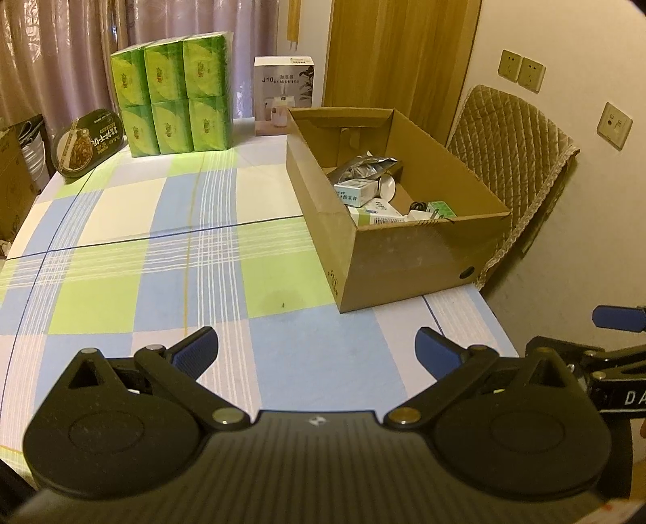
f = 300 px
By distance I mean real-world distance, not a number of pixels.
Estimate the distance that separates the spot at <437, 234> and the spot at <373, 171>. Answer: 24.1 centimeters
Is the spot at <490, 208> more distant from the camera than 20 centimeters? (yes/no) Answer: Yes
From the camera, how far is the spot at <423, 99>? Answer: 85.5 centimeters
Can you estimate how far the spot at <498, 116> is from the spot at <423, 99>? Answer: 26.7 centimeters
Which of these is closer to the viewer: the spot at <498, 116> or the spot at <437, 234>? Answer: The spot at <437, 234>
What distance is the spot at <470, 324> from the camera at? Answer: 34.8 centimeters
Taking depth into account, what's the distance between the spot at <490, 208> and the spot at <86, 232>? Answer: 63.0 centimeters
depth from camera for the spot at <373, 171> Answer: 49.8 centimeters
